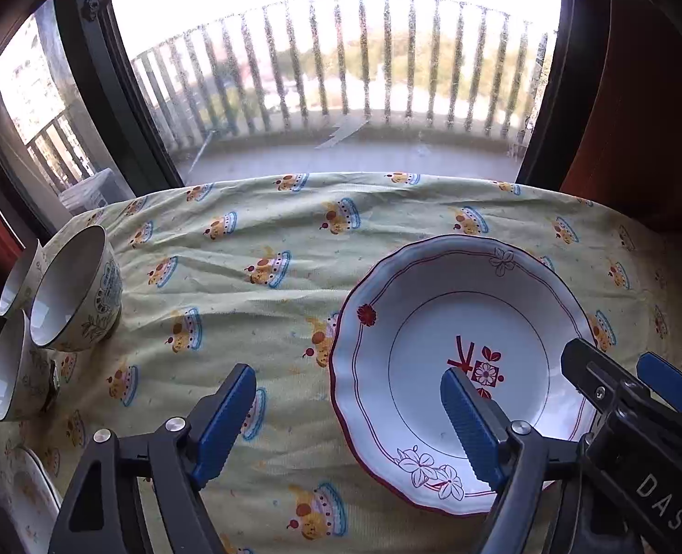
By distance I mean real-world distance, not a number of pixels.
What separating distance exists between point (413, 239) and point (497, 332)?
0.10m

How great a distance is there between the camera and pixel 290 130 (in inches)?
17.25

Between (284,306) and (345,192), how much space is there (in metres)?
0.13

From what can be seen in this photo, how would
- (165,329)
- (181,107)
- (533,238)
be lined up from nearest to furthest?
(165,329) → (533,238) → (181,107)

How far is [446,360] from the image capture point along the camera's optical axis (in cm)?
16.1

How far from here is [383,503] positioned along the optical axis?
4.74 inches

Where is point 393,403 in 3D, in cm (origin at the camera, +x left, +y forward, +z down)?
(-3.0, 14.7, 7.2)

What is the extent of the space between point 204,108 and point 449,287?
1.631ft

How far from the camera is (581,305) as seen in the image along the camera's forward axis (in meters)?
0.17

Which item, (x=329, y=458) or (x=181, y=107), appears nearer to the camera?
(x=329, y=458)

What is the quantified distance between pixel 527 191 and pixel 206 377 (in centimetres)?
34.8

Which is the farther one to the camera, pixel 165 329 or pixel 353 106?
pixel 353 106

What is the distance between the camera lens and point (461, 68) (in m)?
0.31

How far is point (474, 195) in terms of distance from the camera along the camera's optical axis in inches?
9.80

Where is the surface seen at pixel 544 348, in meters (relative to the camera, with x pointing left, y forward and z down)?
(-0.139, 0.151, 0.047)

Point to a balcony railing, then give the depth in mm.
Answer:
(344, 64), 335 mm

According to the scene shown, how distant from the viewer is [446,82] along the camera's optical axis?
332mm

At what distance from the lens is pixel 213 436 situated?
7.0 cm

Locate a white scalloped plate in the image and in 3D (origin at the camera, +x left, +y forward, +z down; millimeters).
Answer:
(464,339), at (-80, 167, 40)
